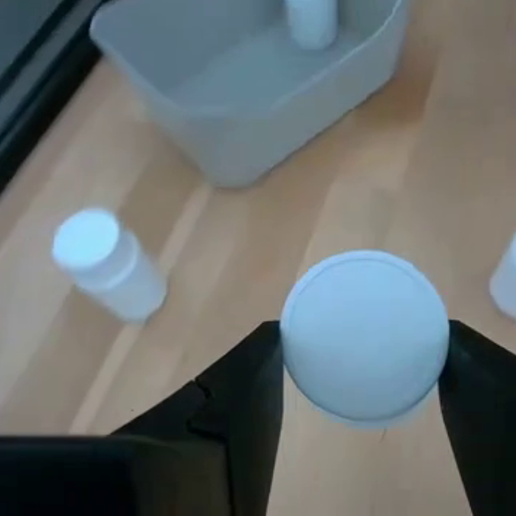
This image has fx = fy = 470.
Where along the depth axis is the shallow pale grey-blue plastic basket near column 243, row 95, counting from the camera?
37.4 centimetres
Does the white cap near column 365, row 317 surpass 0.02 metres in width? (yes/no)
yes
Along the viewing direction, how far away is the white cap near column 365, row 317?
9.6 centimetres
